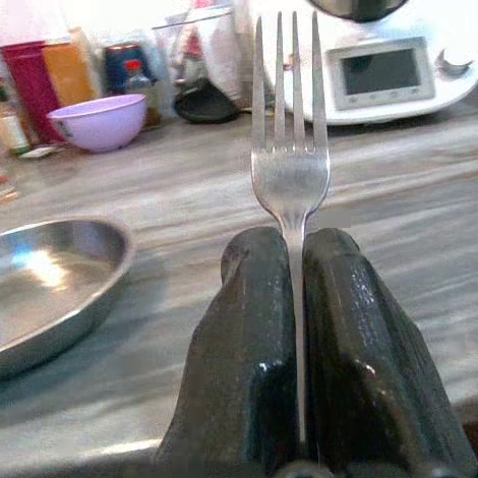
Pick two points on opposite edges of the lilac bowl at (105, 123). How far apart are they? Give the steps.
Real size: about 11.9 cm
Endpoints: (60, 133), (144, 116)
Size in the image = sqrt((144 - 60)^2 + (133 - 116)^2) = 86 px
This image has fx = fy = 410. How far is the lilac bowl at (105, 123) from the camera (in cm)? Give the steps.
Distance from the camera = focal length * real size / size in the image = 410 * 11.9 / 86 = 56.7 cm
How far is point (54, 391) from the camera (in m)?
0.193
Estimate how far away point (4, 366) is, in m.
0.196
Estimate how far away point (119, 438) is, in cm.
16.6
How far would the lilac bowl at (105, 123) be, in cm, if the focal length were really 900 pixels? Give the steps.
Distance from the camera = focal length * real size / size in the image = 900 * 11.9 / 86 = 124.5 cm
